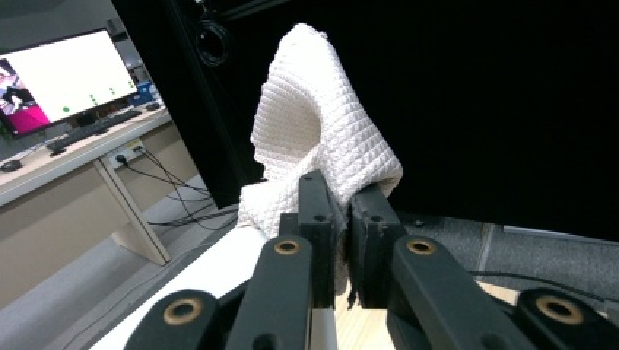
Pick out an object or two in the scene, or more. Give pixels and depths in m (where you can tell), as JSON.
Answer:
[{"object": "lit monitor", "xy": [64, 80], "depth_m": 1.564}, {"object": "cloth", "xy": [314, 123]}]

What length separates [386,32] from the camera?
3.131ft

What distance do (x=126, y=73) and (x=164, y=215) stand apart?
0.94 meters

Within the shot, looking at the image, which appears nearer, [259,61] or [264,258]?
[264,258]

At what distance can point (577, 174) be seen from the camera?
938mm

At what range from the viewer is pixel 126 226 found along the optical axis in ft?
5.65

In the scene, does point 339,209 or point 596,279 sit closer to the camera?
point 339,209

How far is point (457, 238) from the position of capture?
132.8 cm

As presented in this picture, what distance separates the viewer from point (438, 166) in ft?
3.70

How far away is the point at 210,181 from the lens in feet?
5.26

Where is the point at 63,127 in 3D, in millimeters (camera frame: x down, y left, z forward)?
(-261, 1335, 1707)

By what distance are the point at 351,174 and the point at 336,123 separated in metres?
0.02

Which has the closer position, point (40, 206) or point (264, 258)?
point (264, 258)

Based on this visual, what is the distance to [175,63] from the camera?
1318mm

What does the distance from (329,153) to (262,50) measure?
1194 mm

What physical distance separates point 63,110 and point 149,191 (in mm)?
588

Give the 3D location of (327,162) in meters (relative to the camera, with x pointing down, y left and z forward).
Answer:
(-0.004, -0.006, 0.103)

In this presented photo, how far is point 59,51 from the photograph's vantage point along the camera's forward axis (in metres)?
1.52
